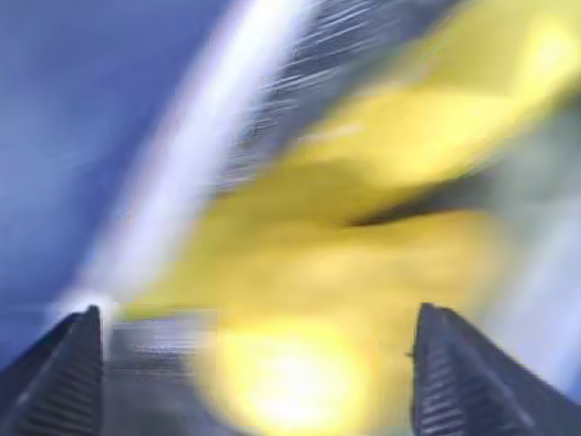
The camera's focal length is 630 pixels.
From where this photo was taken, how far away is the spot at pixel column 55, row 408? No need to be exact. roughly 10 cm
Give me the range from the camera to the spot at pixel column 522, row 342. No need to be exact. roughly 20 cm
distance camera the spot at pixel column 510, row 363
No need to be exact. roughly 10 cm
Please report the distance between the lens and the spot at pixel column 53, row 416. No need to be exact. roughly 10 cm
